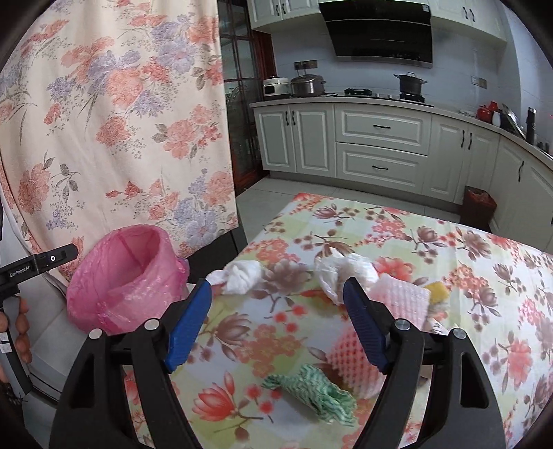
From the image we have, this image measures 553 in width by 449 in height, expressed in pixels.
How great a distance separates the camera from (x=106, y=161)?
35.7 centimetres

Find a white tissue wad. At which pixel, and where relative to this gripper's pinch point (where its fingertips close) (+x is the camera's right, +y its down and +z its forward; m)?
[242, 276], offset (-0.051, 0.031, 0.161)

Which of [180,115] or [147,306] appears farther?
[180,115]

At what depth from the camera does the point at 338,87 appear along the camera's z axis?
5.531 ft

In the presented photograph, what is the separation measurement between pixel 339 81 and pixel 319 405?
225.1cm

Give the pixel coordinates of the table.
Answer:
(484, 276)

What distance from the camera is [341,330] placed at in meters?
0.237

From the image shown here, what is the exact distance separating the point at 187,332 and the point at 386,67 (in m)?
2.187

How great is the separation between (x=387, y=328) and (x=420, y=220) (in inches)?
16.00

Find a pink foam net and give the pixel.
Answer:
(401, 297)

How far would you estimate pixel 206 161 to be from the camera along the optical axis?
62.0 cm

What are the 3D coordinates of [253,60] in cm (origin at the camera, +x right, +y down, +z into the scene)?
(-26.7, -181.8, 177.6)

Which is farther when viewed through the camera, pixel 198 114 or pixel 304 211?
pixel 198 114

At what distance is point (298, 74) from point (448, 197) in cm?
185.3

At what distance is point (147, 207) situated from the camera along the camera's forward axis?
478mm

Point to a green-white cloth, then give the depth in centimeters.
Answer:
[311, 387], 15.9 centimeters

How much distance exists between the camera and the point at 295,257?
13.99 inches

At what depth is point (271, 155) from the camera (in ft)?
6.461

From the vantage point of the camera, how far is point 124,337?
0.064m

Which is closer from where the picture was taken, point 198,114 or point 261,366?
point 261,366

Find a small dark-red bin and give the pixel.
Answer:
(479, 207)

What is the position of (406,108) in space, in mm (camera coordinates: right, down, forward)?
(895, -830, 1108)
